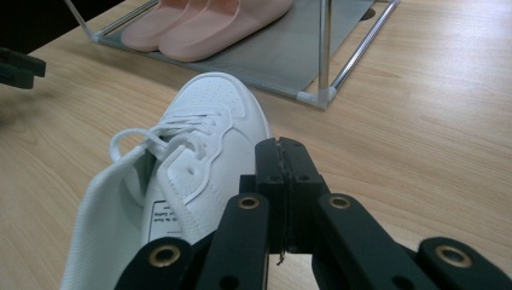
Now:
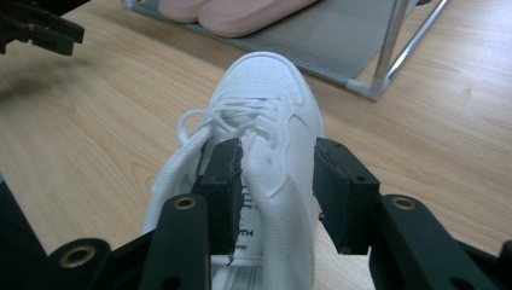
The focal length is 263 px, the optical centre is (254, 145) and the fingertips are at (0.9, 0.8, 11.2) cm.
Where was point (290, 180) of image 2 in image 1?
[212, 187]
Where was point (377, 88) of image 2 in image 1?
[324, 98]
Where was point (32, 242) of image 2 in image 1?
out of view
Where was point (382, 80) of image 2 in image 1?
[326, 89]
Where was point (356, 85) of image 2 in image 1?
[306, 96]
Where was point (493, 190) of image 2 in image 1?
[431, 183]
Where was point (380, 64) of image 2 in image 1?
[321, 74]
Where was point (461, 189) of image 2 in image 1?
[403, 185]
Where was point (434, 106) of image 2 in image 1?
[377, 111]
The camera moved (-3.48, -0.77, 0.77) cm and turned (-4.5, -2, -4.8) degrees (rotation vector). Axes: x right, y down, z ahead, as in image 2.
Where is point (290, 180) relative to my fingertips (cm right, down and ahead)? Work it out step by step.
Same point in image 1: (212, 187)
Lens distortion: small
With the camera's turn undone = (212, 187) rotated by (4.5, 2, 4.8) degrees = (219, 163)
Parallax in x = 219 − 290 = -71 px
Pixels from centre = 219 − 254 = -35 px
Depth = (focal length × move right − pixels from centre × move ahead) / parallax = (263 × (-3.48) − (-35) × 0.77) / (-71) = (-915.24 − (-26.95)) / (-71) = -888.29 / (-71) = 12.5 cm
Right of the camera = (x − centre x) × depth / focal length = (290 − 254) × 12.5 / 263 = 1.7 cm
Down from the camera = (y − centre y) × depth / focal length = (180 − 145) × 12.5 / 263 = 1.7 cm
From the fingertips = (right, down, depth) − fingertips = (1.7, 1.7, 12.5) − (0.9, 0.8, 11.2) = (0.8, 0.9, 1.3) cm
Between the fingers? maybe
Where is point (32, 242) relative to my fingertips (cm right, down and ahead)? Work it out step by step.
Same point in image 1: out of view, so can't triangulate
Estimated depth ≈ 23.5 cm
Right of the camera ≈ -20.1 cm
Down from the camera ≈ 8.7 cm
From the fingertips = (right, down, depth) − fingertips = (-20.1, 8.7, 23.5) − (0.9, 0.8, 11.2) = (-21.0, 7.9, 12.3) cm
Between the fingers? no
